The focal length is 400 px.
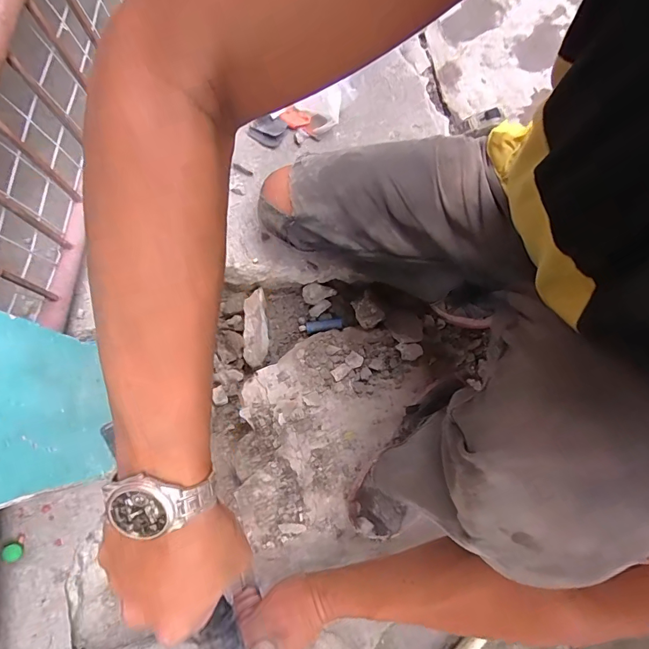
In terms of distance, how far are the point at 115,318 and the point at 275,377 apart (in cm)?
48.3

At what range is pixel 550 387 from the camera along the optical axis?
24.6 centimetres

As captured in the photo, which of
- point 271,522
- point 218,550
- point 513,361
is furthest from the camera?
point 271,522

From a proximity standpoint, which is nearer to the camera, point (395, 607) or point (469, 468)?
point (469, 468)

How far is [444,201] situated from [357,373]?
1.021 feet

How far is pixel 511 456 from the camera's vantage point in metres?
0.221

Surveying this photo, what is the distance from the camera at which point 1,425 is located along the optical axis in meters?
0.339

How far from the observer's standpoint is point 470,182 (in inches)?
20.04

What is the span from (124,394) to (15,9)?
49.6 centimetres

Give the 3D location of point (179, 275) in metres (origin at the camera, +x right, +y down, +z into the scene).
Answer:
(-0.074, -0.025, 0.205)

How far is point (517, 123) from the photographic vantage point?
0.904m

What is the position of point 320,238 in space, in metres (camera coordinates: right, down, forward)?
(-0.006, -0.129, 0.601)

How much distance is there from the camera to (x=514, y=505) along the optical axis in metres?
0.217

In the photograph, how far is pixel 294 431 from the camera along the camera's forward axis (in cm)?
65.4

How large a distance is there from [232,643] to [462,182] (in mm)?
531

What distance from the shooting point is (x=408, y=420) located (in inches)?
23.73

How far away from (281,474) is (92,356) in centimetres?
32.5

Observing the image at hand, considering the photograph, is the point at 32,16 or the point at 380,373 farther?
the point at 380,373

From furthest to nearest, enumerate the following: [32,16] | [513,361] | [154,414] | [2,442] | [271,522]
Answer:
[271,522] > [32,16] > [2,442] > [513,361] > [154,414]

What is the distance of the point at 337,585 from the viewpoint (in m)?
0.408

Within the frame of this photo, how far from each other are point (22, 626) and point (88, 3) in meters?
0.954

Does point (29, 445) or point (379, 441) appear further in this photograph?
point (379, 441)

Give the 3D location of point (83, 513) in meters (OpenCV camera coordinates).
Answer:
(-0.301, 0.236, 0.498)
